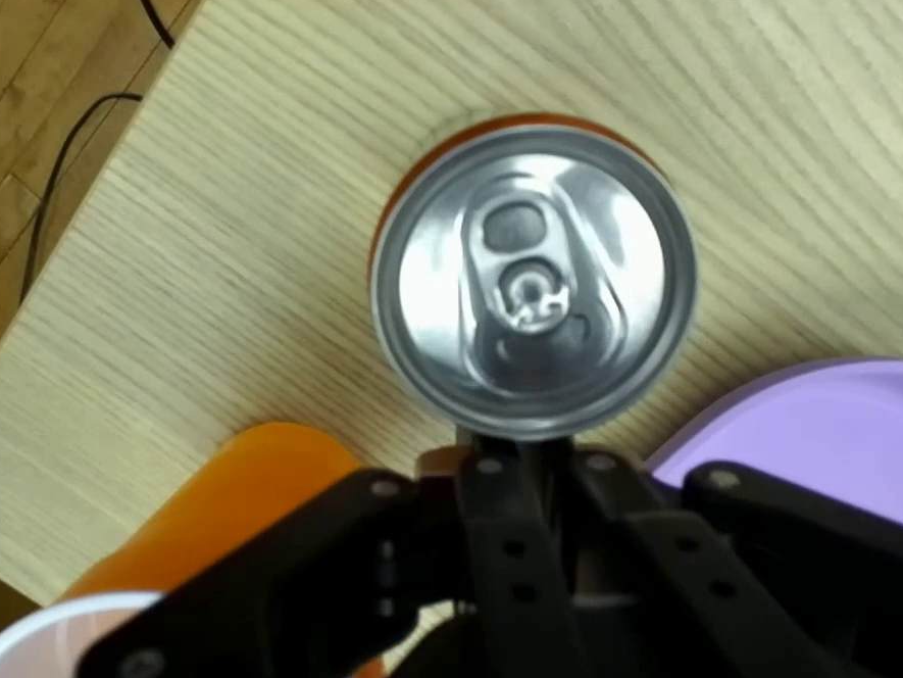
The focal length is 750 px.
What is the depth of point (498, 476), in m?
0.126
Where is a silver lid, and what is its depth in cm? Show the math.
Position in the image: (535, 278)
Endpoints: (430, 403), (638, 155)
Apparent span = √((638 − 430)² + (403 − 155)²) = 324 px
Real span ≈ 5.5 cm
Depth = focal length × real span ÷ apparent span = 750 × 5.5 ÷ 324 = 12.7 cm
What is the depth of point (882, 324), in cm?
22.5
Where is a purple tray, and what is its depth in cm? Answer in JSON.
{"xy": [884, 431], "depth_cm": 22.8}
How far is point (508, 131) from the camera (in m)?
0.124
